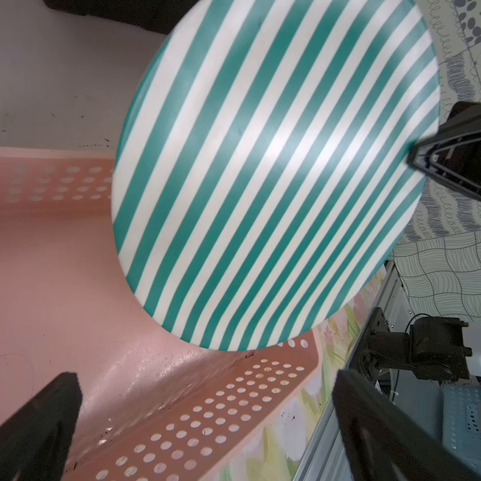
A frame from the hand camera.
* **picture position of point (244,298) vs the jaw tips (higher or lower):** higher
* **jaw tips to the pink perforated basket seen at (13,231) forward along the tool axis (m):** 0.121
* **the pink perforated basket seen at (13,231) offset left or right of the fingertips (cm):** 14.7 to the left
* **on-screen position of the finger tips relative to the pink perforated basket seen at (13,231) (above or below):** below
